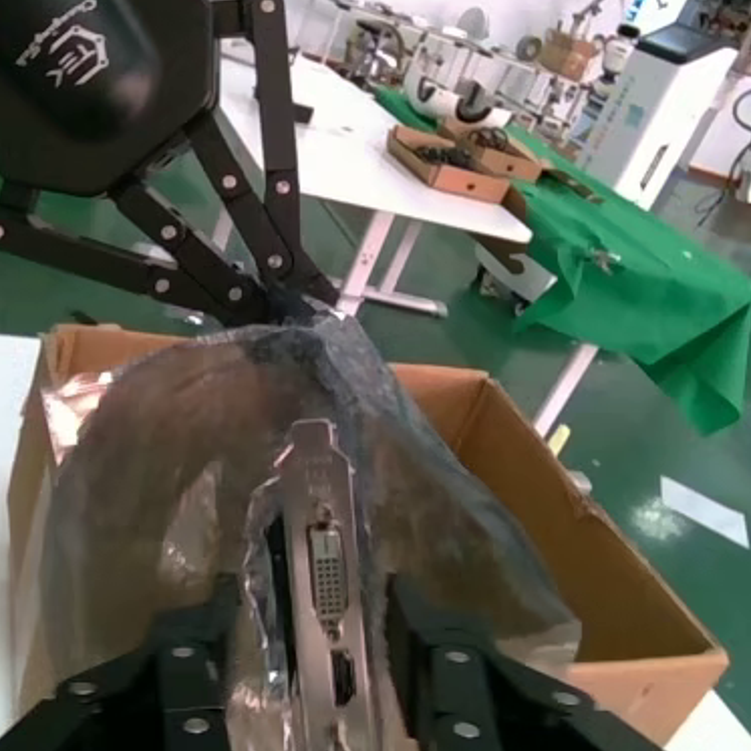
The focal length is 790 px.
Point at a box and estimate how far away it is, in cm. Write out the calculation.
Position in the image: (564, 53)
Opposite edges: (541, 46), (588, 64)
Size in pixels = sqrt((588 - 541)**2 + (64 - 46)**2) = 50 px
Physical size ~ 34.8 cm
Depth = focal length * physical size / size in pixels = 790 * 34.8 / 50 = 549.8 cm
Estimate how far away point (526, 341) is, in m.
3.030
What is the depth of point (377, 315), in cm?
278.4
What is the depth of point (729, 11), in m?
2.831
